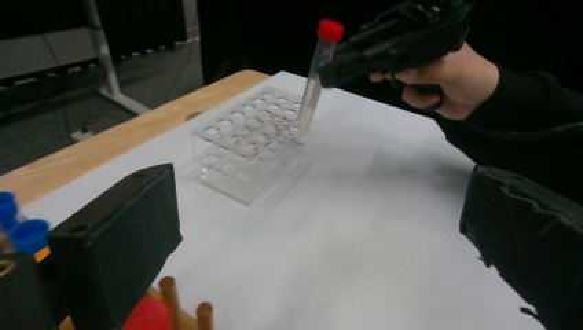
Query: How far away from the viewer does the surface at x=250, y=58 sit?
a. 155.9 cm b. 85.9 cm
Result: a
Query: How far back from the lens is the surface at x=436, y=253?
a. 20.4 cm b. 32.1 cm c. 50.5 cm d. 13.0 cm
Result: b
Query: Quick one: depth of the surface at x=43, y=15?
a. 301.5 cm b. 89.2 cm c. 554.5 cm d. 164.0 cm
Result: d
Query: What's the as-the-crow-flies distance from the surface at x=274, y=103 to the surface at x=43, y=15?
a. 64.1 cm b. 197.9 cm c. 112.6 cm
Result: b
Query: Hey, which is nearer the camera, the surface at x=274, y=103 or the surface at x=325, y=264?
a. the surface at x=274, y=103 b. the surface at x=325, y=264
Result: b
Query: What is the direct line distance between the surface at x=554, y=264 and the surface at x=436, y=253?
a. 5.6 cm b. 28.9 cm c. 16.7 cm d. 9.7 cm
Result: b
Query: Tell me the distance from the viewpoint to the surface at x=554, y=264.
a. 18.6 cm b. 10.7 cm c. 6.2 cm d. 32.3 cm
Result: c
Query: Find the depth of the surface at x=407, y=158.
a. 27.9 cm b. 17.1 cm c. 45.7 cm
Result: c
